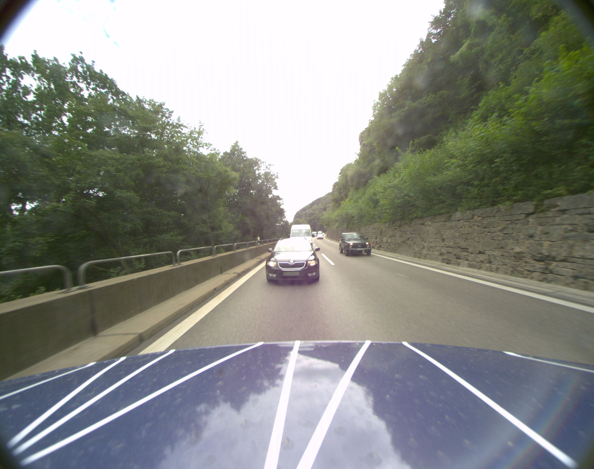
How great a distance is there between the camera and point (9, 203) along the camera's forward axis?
6775mm

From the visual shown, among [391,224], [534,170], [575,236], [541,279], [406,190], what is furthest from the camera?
[391,224]

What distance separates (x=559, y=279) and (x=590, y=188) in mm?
2280

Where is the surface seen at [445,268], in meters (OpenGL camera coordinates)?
(6.32, -1.35, -8.96)

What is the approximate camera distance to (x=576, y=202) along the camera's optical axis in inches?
209

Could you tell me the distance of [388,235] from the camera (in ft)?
51.9

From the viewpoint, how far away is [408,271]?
8.90 m

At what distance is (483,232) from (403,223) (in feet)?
21.0

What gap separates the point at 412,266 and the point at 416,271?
5.15ft

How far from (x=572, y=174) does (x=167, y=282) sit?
10397 millimetres

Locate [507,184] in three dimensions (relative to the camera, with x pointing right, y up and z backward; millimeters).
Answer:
(6918, 1727, -6900)

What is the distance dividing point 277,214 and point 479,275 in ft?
138

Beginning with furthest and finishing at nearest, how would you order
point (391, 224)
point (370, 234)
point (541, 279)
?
point (370, 234), point (391, 224), point (541, 279)

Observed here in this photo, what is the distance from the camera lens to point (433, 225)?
34.5 ft

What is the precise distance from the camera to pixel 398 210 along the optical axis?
14.5 metres

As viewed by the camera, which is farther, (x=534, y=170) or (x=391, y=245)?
(x=391, y=245)

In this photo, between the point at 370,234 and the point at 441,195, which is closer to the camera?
the point at 441,195

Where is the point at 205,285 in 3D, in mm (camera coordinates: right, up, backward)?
(-3000, -1587, -6739)

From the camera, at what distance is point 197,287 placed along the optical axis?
6243 millimetres

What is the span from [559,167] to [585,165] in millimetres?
1126

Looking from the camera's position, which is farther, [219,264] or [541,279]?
[219,264]

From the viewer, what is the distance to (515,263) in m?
6.18

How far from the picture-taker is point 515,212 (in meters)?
6.48
